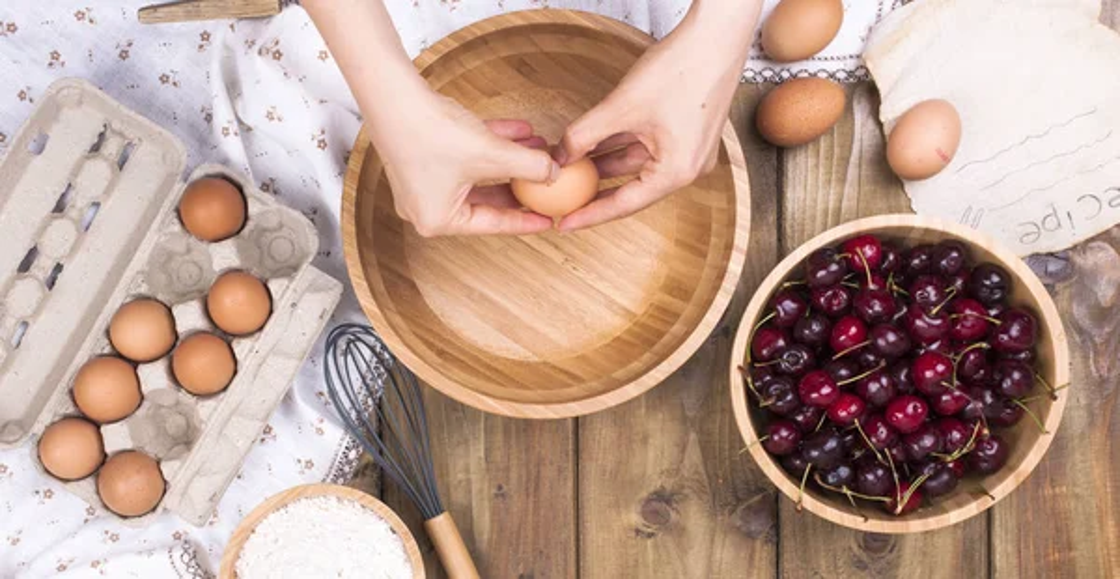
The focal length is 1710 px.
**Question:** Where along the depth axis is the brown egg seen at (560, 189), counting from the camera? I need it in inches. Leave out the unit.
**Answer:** 41.7

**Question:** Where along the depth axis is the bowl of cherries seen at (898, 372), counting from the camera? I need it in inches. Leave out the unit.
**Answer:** 44.7

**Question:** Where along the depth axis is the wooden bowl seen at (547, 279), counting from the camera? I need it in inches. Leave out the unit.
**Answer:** 46.5

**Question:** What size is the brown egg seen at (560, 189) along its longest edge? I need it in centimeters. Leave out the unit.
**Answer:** 5.1

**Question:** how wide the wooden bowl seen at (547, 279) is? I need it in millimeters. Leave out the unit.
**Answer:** 277

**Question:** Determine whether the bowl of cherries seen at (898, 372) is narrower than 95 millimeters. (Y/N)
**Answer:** N.

